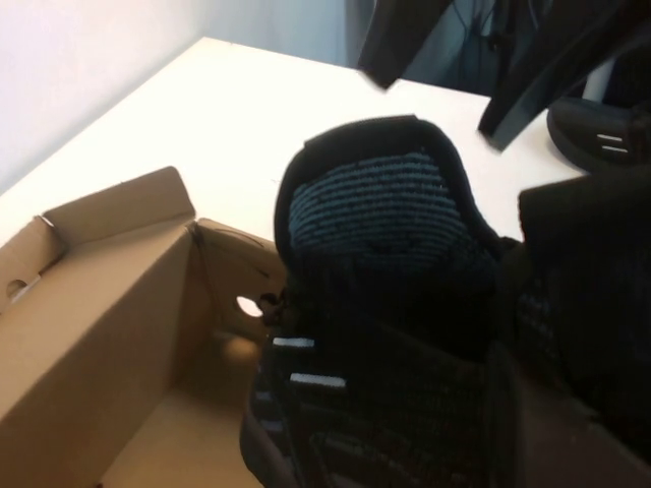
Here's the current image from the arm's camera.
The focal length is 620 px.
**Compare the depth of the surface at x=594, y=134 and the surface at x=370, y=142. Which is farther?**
The surface at x=594, y=134, it's more distant.

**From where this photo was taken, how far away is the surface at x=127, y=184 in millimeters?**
The depth is 496 mm.

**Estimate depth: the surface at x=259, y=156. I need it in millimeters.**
It's about 727 mm away.

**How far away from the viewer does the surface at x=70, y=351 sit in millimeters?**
Estimated at 388 mm.

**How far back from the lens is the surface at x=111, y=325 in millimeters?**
Roughly 414 mm from the viewpoint.

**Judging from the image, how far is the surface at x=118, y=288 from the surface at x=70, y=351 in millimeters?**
~54 mm

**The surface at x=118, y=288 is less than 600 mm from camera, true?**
Yes

